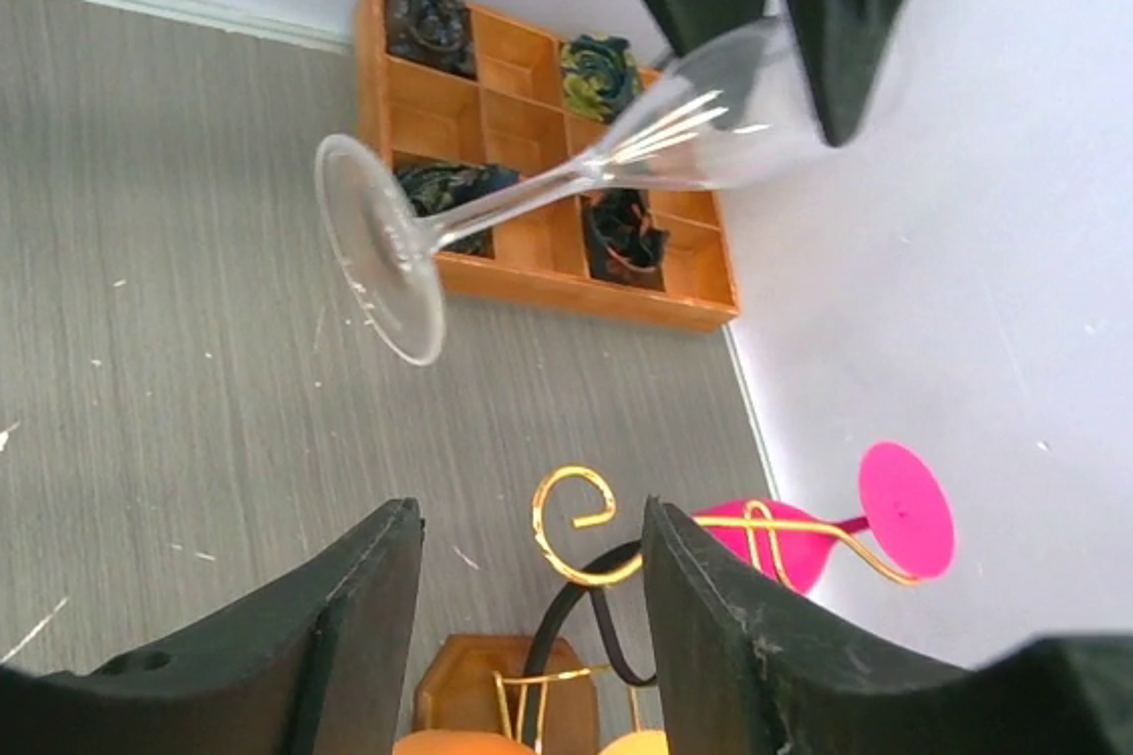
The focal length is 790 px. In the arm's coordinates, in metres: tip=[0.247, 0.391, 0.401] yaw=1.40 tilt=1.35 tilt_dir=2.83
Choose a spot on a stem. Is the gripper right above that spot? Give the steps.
Stem: pixel (566, 180)
Going straight down, the gripper lands at: (175, 693)
Offset right in the image ≈ 0.041 m
Offset up in the image ≈ 0.134 m
Image right, in the arm's axes = (cos(yaw), sin(yaw)) = (cos(1.40), sin(1.40)) = (0.170, 0.985)
Image up, in the arm's axes = (-sin(yaw), cos(yaw)) = (-0.985, 0.170)
Move = offset right * image right + offset up * image up = 0.041 * (0.170, 0.985) + 0.134 * (-0.985, 0.170) = (-0.125, 0.063) m
New position = tip + move = (0.247, 0.391) + (-0.125, 0.063) = (0.122, 0.454) m
Length of the move = sqrt((-0.125)^2 + 0.063^2) = 0.140 m
Lined up (within 0.02 m)? 0.140 >= 0.02, so no
